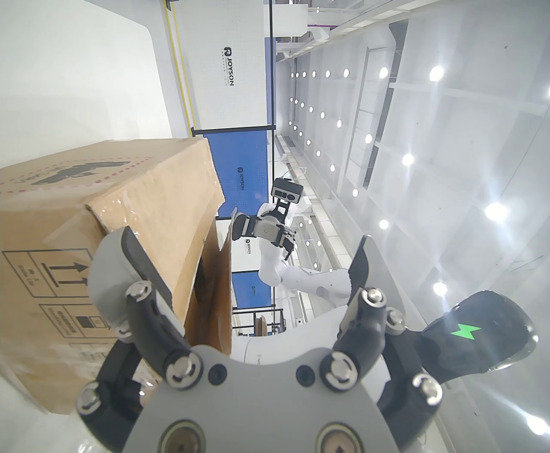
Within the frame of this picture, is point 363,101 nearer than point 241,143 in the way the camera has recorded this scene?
No

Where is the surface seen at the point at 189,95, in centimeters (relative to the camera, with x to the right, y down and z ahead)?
(-91.2, -167.4, 249.5)

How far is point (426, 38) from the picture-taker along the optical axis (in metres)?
3.46

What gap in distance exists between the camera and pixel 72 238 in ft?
0.31

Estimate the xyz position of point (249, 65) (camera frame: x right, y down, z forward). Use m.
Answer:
(-0.155, -1.950, 2.355)

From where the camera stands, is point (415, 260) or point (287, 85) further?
point (287, 85)

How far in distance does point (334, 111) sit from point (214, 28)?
16.810 feet

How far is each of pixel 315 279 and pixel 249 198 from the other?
2872 mm

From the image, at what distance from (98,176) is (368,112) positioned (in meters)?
6.33

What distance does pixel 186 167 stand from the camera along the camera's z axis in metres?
0.22

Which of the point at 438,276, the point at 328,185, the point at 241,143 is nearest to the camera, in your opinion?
the point at 241,143

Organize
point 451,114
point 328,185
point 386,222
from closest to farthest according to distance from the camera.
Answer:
point 451,114
point 386,222
point 328,185

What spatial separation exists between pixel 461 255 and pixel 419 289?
1.20m

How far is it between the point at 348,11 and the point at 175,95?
16.333 feet

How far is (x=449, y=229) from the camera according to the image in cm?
368.3

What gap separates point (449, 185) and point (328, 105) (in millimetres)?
4509

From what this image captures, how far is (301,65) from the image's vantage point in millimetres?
6908

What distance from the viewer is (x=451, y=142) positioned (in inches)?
134.27

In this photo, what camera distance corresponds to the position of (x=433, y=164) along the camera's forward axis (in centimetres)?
376.9

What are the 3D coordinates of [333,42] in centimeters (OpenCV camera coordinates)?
(198.9, -528.5, 548.0)

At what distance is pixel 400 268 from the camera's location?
4773 millimetres

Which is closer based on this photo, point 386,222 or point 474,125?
point 474,125

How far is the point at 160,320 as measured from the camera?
7.0cm
